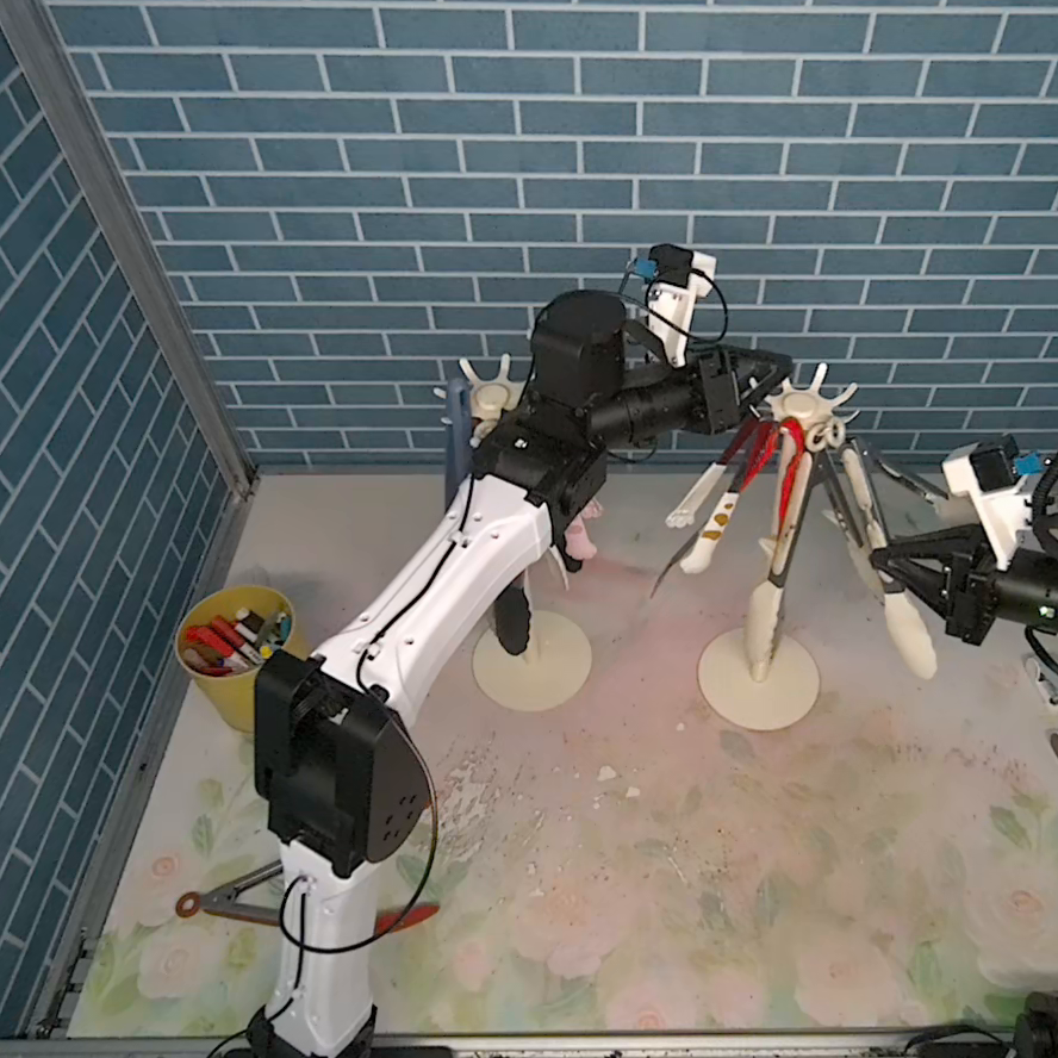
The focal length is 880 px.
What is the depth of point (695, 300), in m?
0.685
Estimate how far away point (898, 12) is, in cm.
81.6
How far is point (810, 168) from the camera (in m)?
0.935
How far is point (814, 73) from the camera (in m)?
0.861
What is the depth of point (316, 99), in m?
0.879
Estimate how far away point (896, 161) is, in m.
0.934
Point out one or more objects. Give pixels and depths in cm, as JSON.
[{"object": "yellow cup", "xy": [225, 602], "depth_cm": 91.0}]
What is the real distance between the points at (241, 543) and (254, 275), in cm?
34.4
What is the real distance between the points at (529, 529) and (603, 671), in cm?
45.4
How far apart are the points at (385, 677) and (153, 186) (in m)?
0.734
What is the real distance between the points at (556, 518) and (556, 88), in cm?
50.4
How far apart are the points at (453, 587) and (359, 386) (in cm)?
69.8
